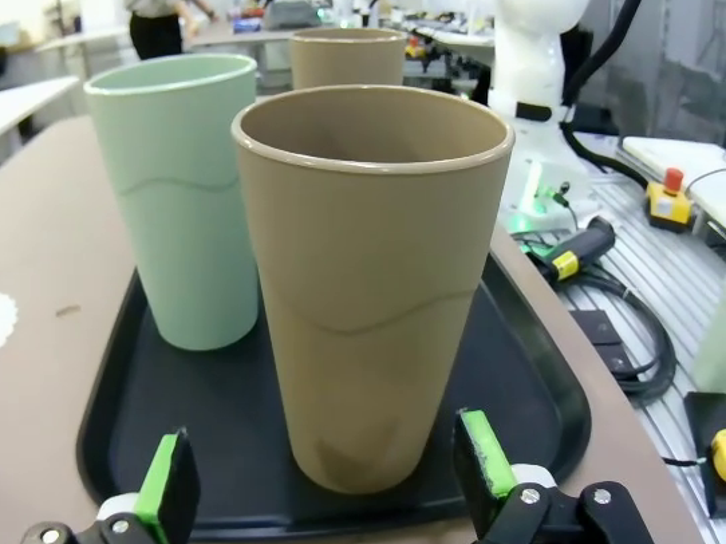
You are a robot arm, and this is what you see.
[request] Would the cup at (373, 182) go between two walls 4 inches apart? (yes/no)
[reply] yes
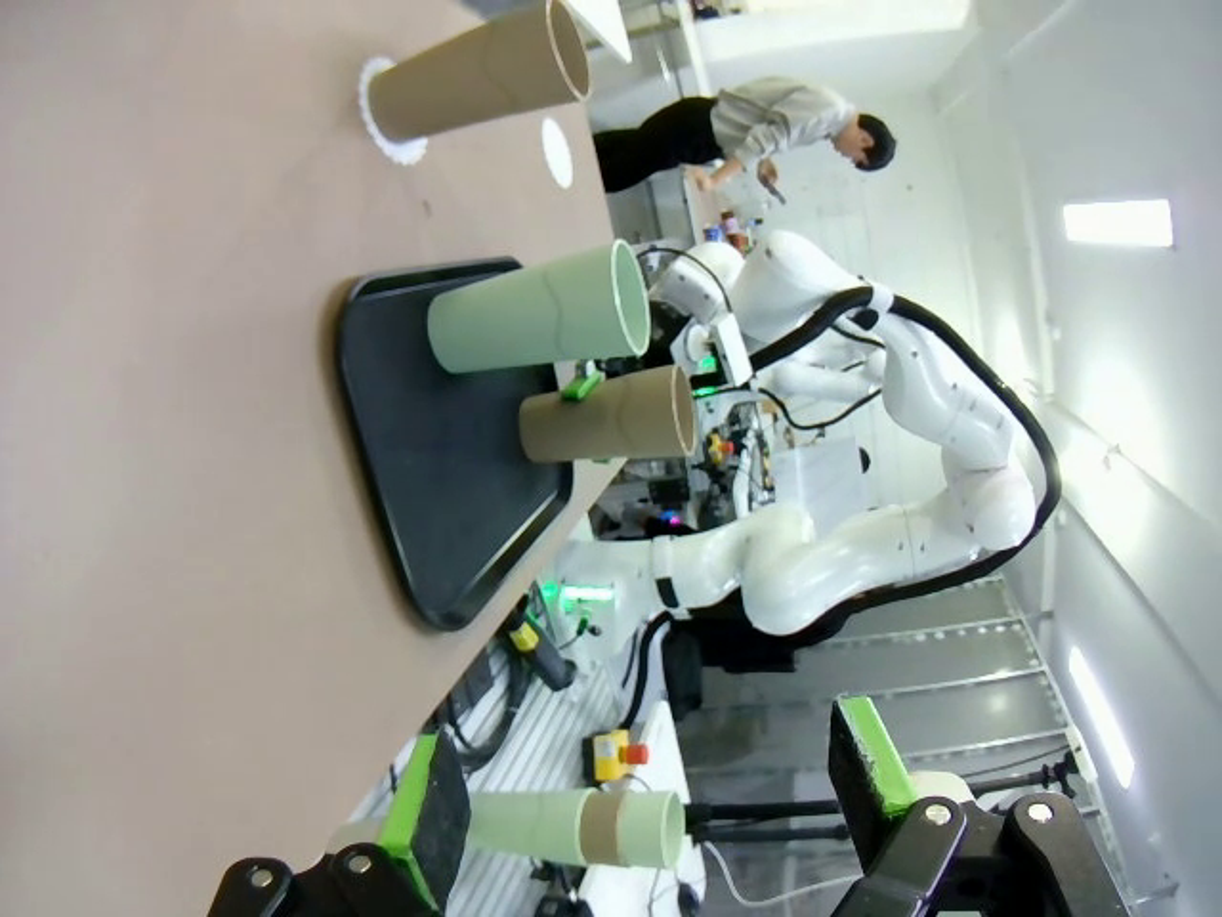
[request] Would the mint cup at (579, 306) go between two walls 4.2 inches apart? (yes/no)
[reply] yes
